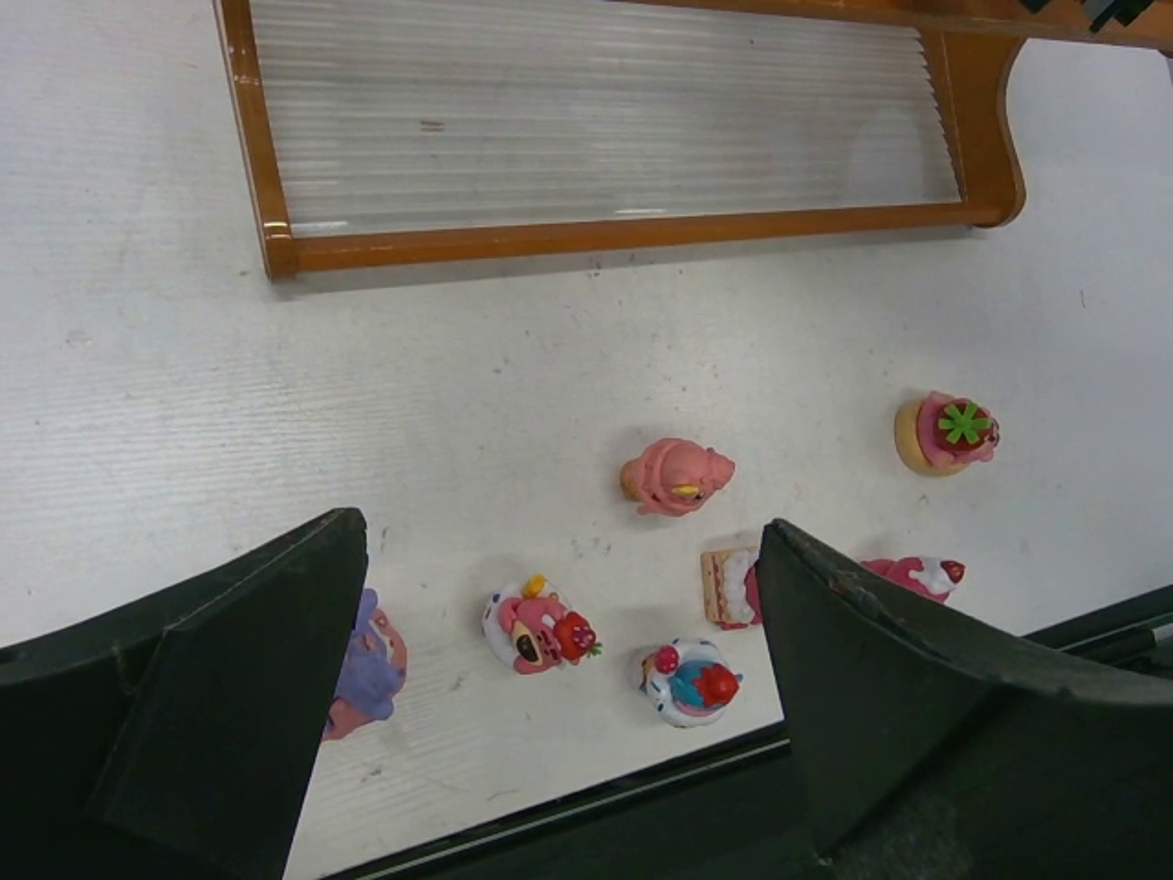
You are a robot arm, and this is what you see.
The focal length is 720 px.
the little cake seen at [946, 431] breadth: 0.058 m.
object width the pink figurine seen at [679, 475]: 0.044 m.
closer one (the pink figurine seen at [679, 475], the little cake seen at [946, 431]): The pink figurine.
